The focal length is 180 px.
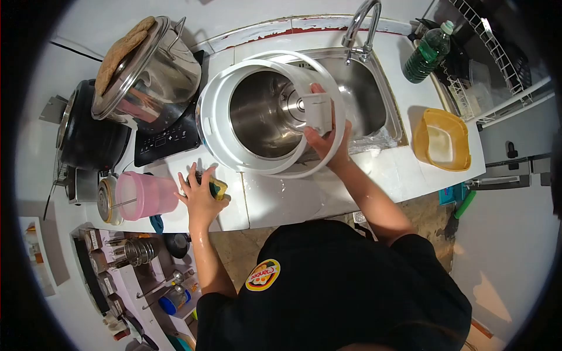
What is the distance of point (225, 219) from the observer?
43.7 centimetres

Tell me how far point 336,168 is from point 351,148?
15.1cm

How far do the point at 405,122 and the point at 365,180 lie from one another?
10.79 inches

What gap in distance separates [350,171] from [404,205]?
124.3 centimetres

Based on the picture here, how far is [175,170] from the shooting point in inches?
18.33

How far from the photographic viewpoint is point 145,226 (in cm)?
72.9

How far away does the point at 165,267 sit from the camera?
3.480 ft

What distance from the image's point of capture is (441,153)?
38.7 cm

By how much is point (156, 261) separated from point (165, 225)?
0.785 meters

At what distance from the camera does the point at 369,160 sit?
0.421m

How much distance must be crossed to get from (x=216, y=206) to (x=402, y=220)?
38.5 cm

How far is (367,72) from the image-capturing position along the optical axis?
47.9cm

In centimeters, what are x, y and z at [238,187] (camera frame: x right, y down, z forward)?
(-12.8, 3.9, 44.4)

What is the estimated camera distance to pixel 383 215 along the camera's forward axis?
28.9cm

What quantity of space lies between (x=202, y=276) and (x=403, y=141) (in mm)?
596

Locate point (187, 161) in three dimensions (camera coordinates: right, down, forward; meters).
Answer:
(-0.295, -0.032, 0.465)

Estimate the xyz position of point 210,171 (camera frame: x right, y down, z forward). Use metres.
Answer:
(-0.190, -0.002, 0.411)

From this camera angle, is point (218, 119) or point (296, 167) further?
point (296, 167)

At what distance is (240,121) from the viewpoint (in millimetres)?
399
